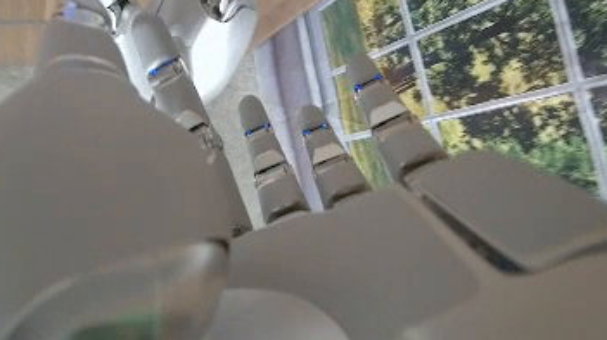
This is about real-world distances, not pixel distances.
The Euclidean distance from pixel column 376, row 16 to pixel column 555, row 152 measures 0.340 meters.
The real-world distance between pixel column 543, row 130 and pixel column 239, row 30 is approximately 0.486 meters.
Seen from the camera, pixel column 308, row 283 lies at a depth of 0.065 meters.
The depth of pixel column 239, row 30 is 0.227 meters.
